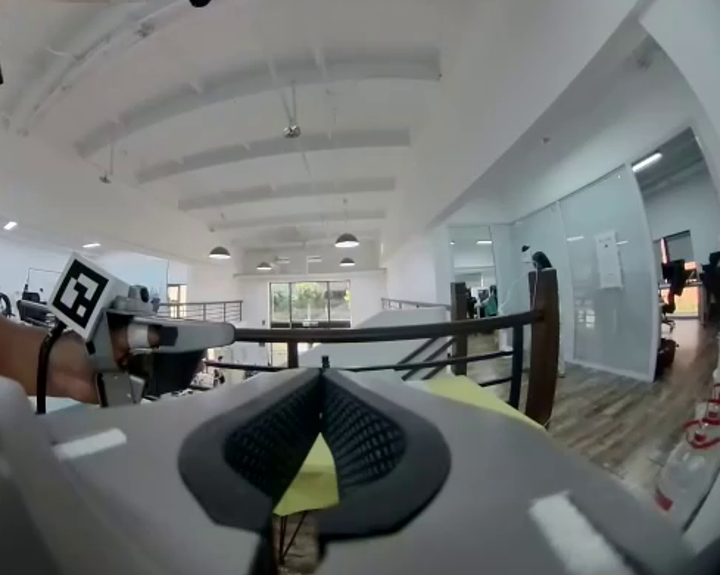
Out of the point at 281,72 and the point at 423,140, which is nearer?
the point at 281,72

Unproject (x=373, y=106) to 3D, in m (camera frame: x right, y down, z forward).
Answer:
(0.273, -2.553, 2.604)

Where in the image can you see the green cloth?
(308, 480)

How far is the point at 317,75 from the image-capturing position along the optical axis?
1865mm

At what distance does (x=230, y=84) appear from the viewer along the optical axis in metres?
1.71

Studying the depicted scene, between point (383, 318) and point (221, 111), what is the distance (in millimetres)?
3583

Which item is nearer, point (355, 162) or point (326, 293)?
point (355, 162)

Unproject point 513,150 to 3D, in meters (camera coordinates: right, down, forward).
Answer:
(1.190, -0.977, 1.361)

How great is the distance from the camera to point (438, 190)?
2752mm

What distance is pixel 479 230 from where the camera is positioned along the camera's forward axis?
13.653 feet

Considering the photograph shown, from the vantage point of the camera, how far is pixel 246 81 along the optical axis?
173.4cm

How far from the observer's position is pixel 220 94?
5.720ft

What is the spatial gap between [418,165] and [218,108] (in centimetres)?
316.9

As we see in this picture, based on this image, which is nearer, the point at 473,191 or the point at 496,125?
the point at 496,125

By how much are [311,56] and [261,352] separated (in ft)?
27.52

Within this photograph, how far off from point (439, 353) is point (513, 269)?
2476mm

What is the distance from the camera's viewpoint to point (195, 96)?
1684 mm

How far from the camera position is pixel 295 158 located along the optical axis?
11.728 ft
